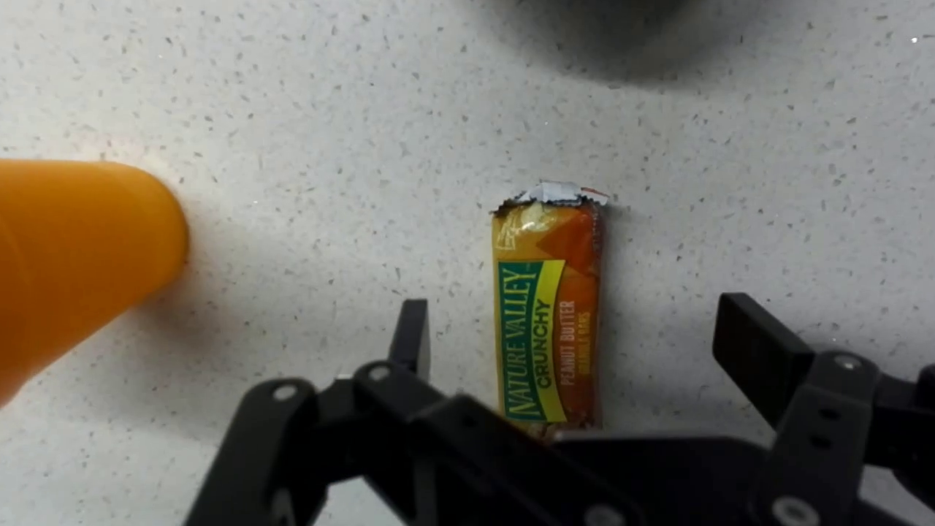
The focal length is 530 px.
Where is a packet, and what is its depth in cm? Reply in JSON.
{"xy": [546, 307], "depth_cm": 19.9}
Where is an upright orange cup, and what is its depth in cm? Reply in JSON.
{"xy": [81, 241], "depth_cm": 16.9}
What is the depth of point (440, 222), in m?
0.22
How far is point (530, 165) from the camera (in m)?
0.21
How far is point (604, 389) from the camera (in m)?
0.23
